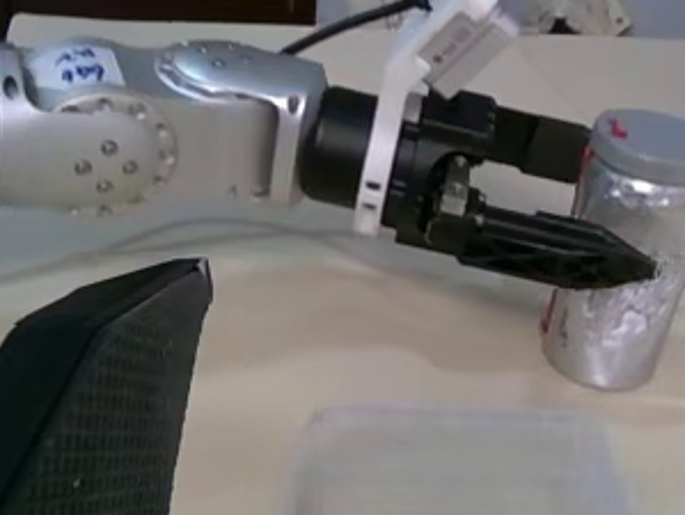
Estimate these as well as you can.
The depth at the spot at pixel (509, 140) is 0.37 metres.
The camera is separated from the spot at pixel (271, 394) by 0.35 metres.
By my estimate, the spot at pixel (507, 429) is 0.33 metres from the camera.
